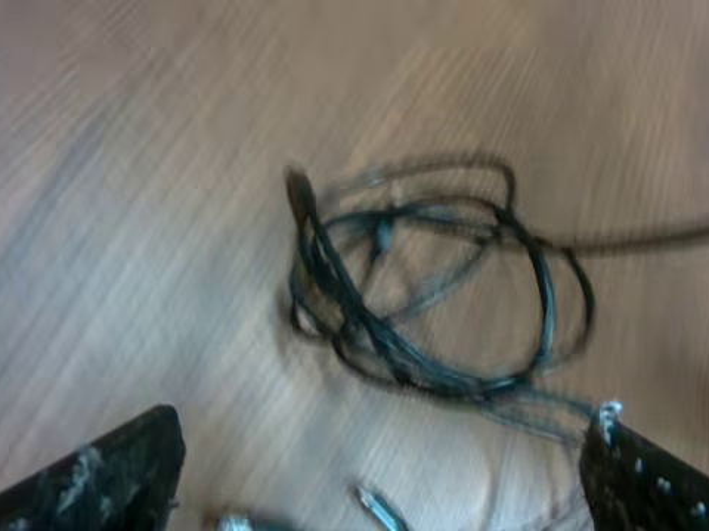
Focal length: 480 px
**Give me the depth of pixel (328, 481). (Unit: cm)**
about 24.7 cm

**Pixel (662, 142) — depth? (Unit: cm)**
about 40.4 cm

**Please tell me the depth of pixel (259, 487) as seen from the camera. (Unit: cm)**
about 23.6 cm

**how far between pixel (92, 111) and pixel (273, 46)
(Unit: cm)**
about 11.1 cm

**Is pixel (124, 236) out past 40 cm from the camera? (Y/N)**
N

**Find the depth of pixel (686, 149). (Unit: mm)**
about 412 mm

